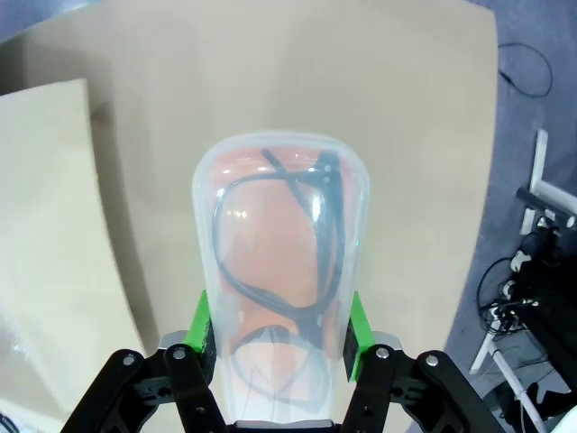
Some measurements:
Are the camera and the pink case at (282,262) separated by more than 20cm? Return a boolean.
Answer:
False
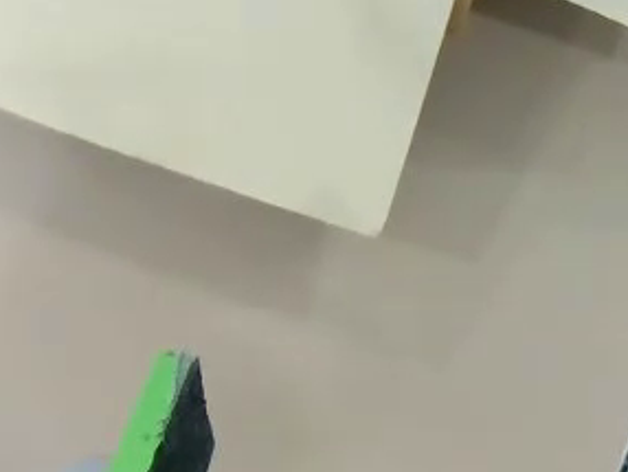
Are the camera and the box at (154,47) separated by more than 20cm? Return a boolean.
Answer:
True
